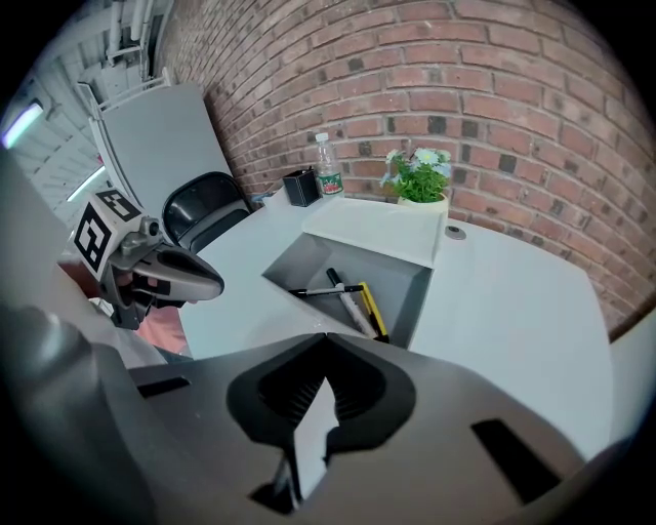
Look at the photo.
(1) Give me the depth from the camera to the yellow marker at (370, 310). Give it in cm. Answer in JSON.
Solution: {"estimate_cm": 21.6}
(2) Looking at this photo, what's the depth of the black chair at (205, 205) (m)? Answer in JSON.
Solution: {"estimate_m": 0.630}
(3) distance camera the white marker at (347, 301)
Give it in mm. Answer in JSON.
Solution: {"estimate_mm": 224}
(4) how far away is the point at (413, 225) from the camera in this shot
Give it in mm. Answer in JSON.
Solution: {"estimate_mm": 242}
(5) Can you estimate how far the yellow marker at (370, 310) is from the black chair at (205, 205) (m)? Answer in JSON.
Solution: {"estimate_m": 0.860}
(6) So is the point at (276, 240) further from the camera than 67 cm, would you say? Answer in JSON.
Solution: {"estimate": false}
